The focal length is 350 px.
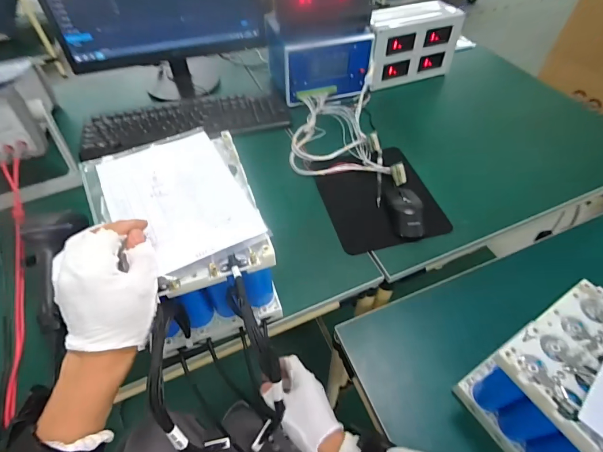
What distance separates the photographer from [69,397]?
30.8 cm

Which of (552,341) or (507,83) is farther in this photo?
(507,83)

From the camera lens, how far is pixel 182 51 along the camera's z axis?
824 mm

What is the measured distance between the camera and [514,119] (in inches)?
35.24

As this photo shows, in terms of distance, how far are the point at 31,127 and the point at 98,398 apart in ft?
1.521

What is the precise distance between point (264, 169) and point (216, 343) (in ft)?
1.122

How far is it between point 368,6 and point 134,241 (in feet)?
2.238

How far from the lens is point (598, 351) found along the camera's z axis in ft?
1.262

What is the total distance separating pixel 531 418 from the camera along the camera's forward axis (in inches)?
16.77

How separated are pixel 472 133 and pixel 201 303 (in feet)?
2.880

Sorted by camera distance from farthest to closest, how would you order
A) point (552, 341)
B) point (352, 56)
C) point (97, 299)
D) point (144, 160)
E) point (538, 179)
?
point (538, 179) → point (352, 56) → point (144, 160) → point (552, 341) → point (97, 299)

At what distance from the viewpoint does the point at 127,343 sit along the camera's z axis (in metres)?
0.324

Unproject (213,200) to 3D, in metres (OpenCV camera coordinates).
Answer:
(-0.105, -0.030, 0.419)

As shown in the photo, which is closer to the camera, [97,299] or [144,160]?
[97,299]

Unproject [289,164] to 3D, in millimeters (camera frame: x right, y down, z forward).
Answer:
(-22, -122, 686)

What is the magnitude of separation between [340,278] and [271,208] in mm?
192

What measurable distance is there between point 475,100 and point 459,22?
21.8cm

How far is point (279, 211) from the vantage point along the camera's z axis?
25.67 inches

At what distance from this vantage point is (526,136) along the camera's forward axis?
0.887 m

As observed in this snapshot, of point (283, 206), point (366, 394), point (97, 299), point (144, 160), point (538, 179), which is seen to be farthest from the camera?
point (538, 179)

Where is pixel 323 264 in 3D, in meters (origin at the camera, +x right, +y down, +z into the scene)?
(0.038, 0.064, 0.587)

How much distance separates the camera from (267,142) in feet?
2.311

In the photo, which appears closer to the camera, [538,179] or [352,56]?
[352,56]
